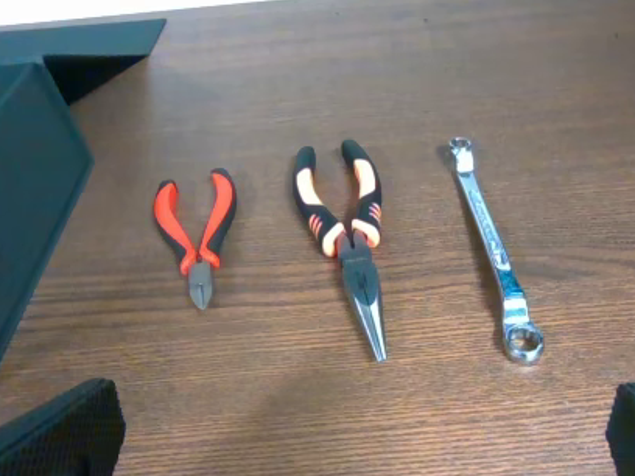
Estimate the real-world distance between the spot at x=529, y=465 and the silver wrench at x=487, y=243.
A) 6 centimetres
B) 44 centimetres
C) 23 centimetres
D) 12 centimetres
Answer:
D) 12 centimetres
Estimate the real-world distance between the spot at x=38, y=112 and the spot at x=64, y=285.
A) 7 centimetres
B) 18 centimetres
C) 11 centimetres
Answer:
C) 11 centimetres
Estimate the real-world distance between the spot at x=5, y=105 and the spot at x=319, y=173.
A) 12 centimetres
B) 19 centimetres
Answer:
B) 19 centimetres
